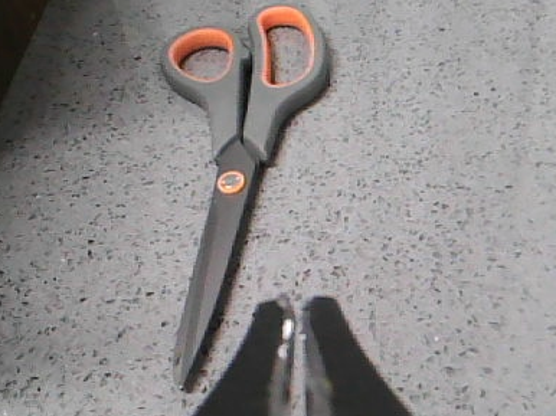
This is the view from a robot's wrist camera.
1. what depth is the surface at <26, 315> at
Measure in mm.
That's 253 mm.
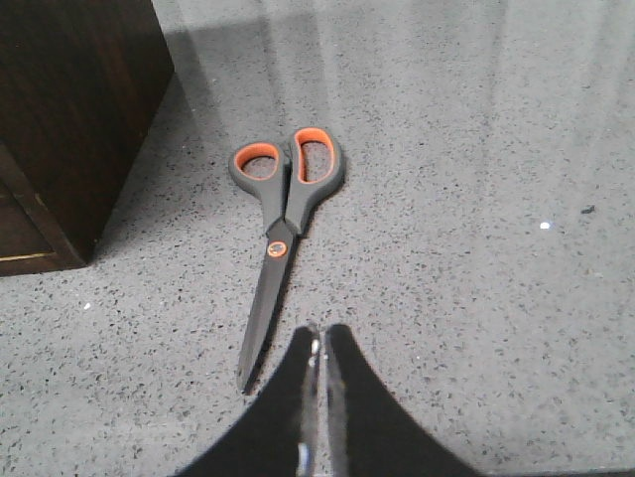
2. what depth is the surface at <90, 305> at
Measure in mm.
That's 269 mm.
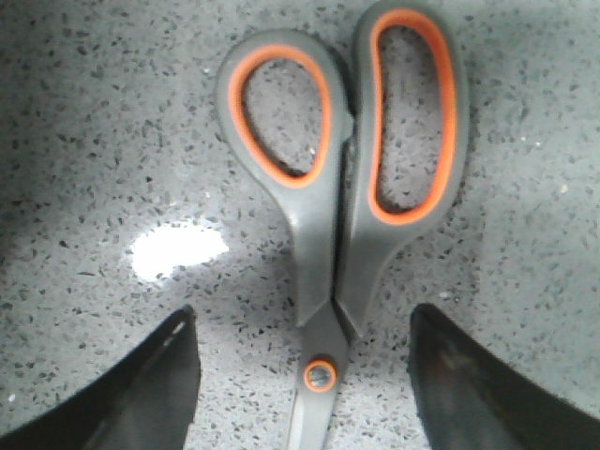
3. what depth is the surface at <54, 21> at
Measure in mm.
That's 151 mm.
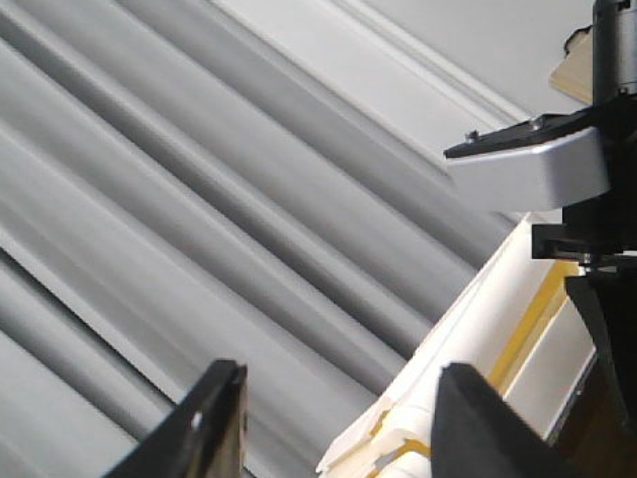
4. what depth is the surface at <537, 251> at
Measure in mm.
That's 326 mm.
